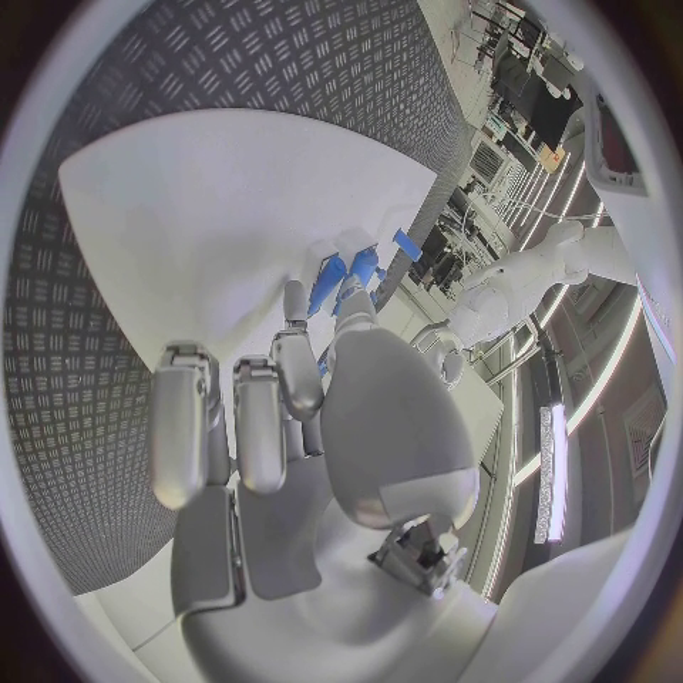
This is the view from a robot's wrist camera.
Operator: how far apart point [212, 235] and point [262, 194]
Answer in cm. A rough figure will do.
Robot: Straight line: 3 centimeters.
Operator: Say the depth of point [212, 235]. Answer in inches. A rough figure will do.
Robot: It's roughly 3 inches from the lens.
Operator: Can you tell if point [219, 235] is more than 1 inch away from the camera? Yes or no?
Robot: Yes.
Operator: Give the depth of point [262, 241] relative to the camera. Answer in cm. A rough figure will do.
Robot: That's 9 centimeters.
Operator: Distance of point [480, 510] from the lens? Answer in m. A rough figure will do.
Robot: I'd estimate 1.32 meters.
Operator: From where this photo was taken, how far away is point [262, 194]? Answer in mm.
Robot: 74 millimeters from the camera.
